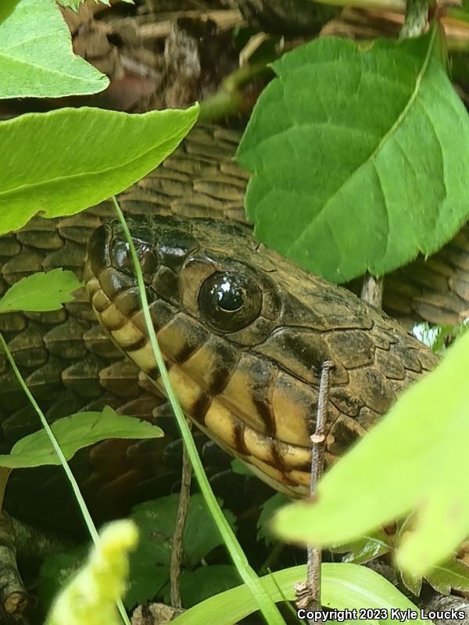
1. So how far away from us is the green leaf near (164, 530) in this picture?
13.6 centimetres
2. which is nearer, the spot at pixel (276, 107) or the thin twig near (180, 527)
the thin twig near (180, 527)
3. Estimate the distance between the camera and the spot at pixel (116, 489).
15.4 centimetres
4. I need to know: is the spot at pixel (3, 162) over 4 centimetres from the camera? Yes or no?
yes
